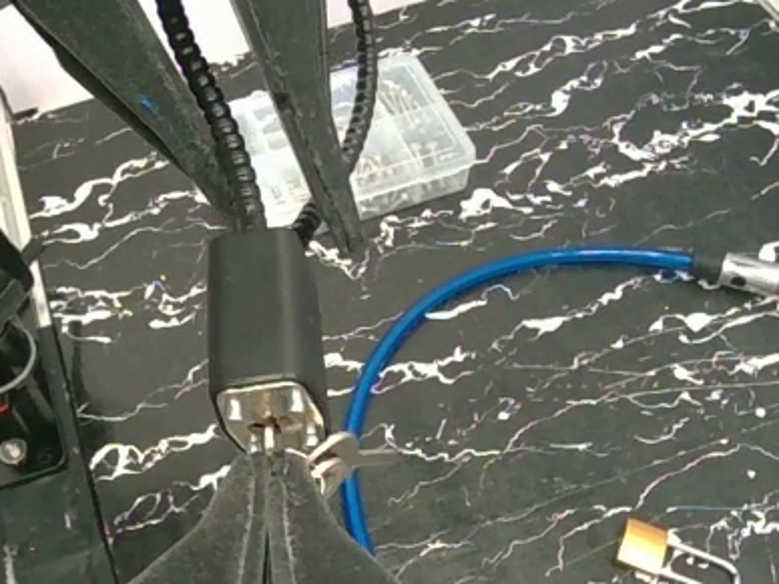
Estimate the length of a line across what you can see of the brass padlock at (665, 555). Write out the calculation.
Real span ≈ 7.5 cm
Opposite edges: (620, 540), (738, 579)
Span in the image = √((738 - 620)² + (579 - 540)²) = 124 px
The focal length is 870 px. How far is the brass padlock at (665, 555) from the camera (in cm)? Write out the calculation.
Depth = focal length · real span / span in the image = 870 · 7.5 / 124 = 52.6 cm
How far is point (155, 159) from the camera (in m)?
0.765
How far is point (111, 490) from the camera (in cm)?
60.0
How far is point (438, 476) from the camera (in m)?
0.586
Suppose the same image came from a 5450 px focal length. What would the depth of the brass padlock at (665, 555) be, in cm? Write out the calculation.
Depth = focal length · real span / span in the image = 5450 · 7.5 / 124 = 329.6 cm
